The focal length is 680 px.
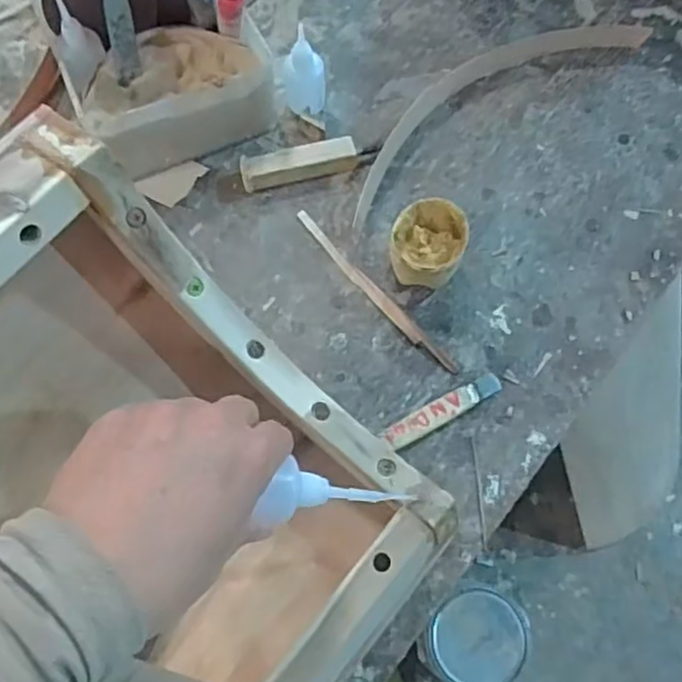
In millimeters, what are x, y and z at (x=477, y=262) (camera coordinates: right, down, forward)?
(111, -64, 549)

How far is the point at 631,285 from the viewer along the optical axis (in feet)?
1.774

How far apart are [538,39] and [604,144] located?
12.6 centimetres

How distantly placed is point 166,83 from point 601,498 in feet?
2.934

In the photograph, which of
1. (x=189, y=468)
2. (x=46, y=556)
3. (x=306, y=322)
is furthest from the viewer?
(x=306, y=322)

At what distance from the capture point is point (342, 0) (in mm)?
651

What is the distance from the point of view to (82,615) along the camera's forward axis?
201 millimetres

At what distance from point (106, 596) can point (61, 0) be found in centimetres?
46.9

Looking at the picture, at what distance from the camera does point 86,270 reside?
35.8cm

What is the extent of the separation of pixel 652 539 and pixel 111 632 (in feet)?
4.233

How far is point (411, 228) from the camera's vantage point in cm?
51.6

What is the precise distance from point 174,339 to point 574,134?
16.01 inches

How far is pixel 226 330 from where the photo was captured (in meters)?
0.365

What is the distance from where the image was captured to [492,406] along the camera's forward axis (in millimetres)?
506

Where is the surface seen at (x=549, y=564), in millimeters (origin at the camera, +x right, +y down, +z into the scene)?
(388, 416, 1260)

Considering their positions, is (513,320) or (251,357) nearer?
(251,357)

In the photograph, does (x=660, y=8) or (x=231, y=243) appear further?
(x=660, y=8)

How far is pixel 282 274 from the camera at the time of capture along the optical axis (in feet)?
1.792

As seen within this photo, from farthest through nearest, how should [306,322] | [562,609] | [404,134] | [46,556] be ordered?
1. [562,609]
2. [404,134]
3. [306,322]
4. [46,556]

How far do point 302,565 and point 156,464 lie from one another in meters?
0.180

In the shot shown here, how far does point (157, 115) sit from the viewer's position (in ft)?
1.701

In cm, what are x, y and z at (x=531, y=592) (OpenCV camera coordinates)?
(35.1, 46.5, 124.6)

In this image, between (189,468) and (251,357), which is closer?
(189,468)
